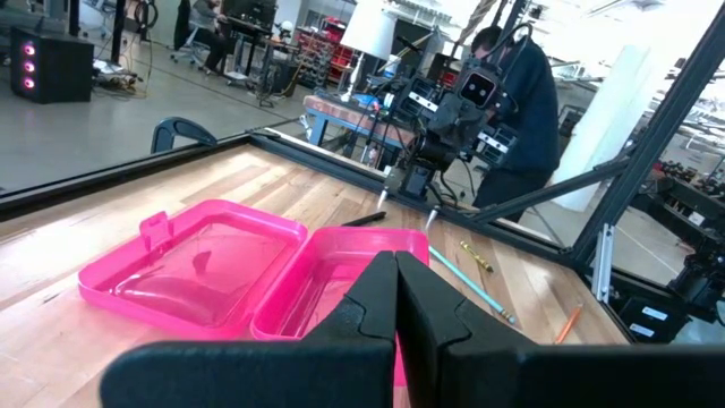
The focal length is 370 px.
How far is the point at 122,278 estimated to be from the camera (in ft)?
1.047

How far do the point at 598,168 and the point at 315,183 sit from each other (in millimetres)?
521

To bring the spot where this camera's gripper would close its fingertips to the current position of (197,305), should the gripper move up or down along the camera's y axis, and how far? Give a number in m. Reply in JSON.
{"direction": "down", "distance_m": 0.068}

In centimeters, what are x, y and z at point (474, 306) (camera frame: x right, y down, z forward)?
(2.1, 1.9, 7.1)

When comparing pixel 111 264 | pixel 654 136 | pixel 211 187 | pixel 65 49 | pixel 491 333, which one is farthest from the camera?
pixel 65 49

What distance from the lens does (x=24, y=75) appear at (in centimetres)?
260.0

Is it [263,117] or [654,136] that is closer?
[654,136]

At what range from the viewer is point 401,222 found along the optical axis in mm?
658

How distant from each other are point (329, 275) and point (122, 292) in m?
0.202

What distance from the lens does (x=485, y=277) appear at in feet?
1.876

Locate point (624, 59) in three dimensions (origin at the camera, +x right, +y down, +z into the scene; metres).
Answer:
(2.409, -1.364, 3.368)

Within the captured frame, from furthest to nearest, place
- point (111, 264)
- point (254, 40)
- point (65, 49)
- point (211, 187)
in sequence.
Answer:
point (254, 40) > point (65, 49) > point (211, 187) > point (111, 264)

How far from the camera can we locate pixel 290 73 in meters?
4.363

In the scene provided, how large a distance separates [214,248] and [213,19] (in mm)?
4681

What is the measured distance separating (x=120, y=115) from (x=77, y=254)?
10.623 ft

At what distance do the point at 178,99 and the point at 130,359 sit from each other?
14.440 feet

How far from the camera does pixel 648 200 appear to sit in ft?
3.464

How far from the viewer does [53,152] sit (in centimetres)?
208.9

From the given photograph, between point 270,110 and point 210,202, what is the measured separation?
4.147 m

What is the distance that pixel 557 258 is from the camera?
0.729 meters

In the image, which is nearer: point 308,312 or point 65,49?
point 308,312

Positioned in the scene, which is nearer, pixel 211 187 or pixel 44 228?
pixel 44 228

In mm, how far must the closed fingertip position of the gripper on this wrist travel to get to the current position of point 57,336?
276

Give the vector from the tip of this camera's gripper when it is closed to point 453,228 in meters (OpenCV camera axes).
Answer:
(0.165, 0.024, 0.616)

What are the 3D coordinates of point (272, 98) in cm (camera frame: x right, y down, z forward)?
(-116.9, -136.6, 461.4)

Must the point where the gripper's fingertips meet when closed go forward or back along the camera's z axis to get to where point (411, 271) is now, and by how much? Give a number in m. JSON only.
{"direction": "back", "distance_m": 0.020}

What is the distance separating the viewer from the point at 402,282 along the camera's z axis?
8.5 centimetres
